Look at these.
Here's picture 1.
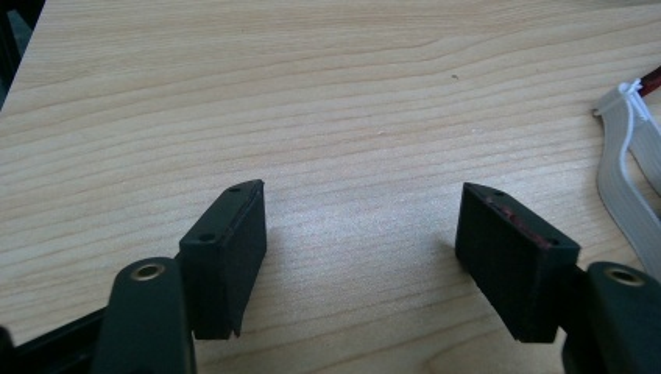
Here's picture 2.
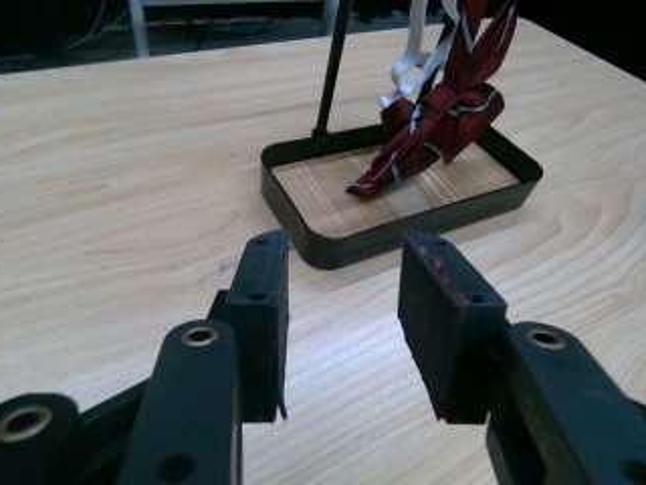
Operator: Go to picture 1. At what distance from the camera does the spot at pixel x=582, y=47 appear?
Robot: 0.158 metres.
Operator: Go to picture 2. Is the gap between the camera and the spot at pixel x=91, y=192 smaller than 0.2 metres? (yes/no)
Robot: No.
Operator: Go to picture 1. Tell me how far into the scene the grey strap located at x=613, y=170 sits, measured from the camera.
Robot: 0.117 metres.
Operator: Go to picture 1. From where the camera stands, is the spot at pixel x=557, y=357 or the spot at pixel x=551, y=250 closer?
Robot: The spot at pixel x=551, y=250.
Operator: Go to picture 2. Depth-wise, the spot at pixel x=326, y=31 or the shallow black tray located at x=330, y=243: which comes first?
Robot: The shallow black tray located at x=330, y=243.
